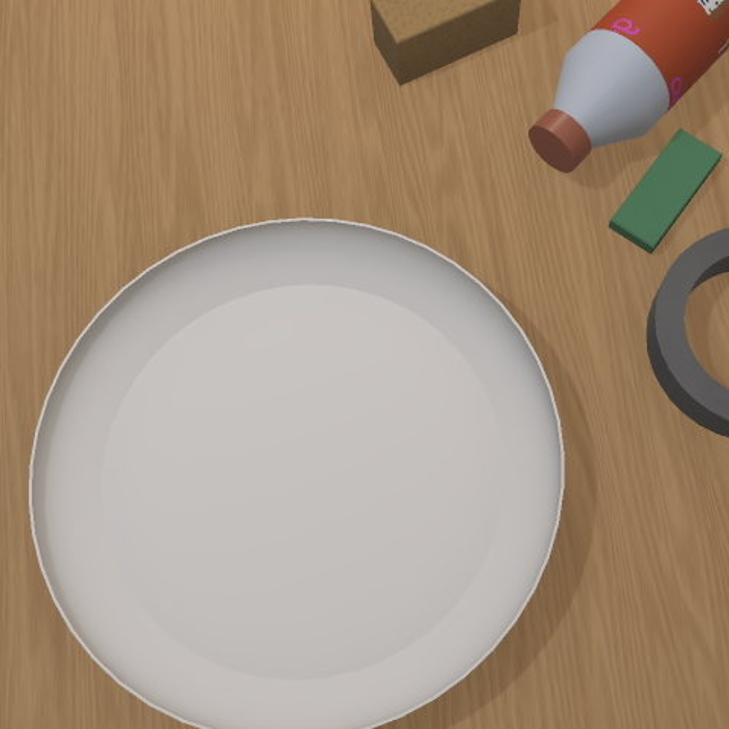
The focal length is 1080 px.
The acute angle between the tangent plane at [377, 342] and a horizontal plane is 0 degrees.
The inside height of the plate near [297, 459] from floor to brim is 2.2 cm.
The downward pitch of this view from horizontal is 71 degrees.
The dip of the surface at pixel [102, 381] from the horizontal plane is 29 degrees.
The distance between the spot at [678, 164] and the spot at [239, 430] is 26.0 cm.
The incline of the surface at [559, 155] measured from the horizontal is 90 degrees.
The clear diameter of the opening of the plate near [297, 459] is 23.8 cm.
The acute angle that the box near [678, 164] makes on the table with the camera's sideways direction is 53 degrees.
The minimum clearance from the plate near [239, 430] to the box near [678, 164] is 8.0 cm.
